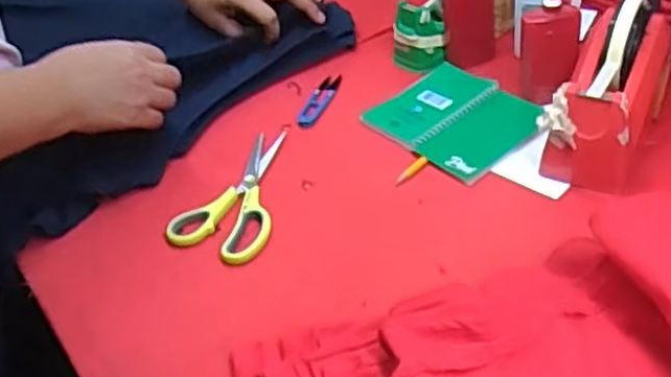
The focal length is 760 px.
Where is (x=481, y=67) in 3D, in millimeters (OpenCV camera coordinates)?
(165, -137, 849)

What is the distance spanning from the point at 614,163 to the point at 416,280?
203 millimetres

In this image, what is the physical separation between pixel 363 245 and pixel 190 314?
6.14 inches

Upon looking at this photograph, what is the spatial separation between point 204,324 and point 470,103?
358 mm

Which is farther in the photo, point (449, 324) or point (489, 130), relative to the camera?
point (489, 130)

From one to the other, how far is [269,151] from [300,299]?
0.694 feet

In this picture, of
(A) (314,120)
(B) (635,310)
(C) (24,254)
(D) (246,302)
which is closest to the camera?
(B) (635,310)

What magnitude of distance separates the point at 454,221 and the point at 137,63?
324 millimetres

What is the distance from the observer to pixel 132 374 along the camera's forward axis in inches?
22.77

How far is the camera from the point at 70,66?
2.157ft

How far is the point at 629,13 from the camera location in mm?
674

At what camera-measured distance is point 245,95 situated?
33.93 inches

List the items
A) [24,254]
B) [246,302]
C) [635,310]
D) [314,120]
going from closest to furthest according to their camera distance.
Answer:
1. [635,310]
2. [246,302]
3. [24,254]
4. [314,120]

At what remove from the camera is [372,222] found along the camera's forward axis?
677 millimetres

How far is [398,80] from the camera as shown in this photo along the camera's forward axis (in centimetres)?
84.9

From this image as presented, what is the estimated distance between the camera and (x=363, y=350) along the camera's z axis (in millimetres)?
548

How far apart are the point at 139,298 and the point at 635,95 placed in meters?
0.469

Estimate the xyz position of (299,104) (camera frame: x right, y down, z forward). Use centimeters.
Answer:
(-4.0, -9.3, 84.5)

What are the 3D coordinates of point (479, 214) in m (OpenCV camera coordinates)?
(0.129, 0.023, 0.672)

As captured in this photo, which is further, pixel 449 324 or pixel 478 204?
pixel 478 204

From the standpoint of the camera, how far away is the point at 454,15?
82.6cm

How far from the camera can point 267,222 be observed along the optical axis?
0.688m

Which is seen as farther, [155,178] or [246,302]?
[155,178]
